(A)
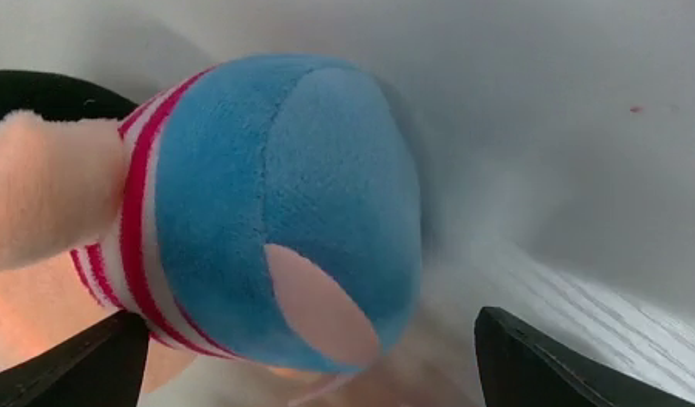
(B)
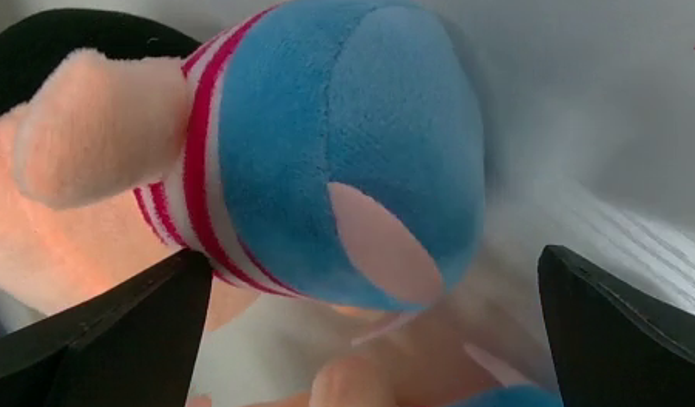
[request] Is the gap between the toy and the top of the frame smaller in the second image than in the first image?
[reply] yes
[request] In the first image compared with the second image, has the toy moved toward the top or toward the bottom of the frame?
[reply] toward the bottom
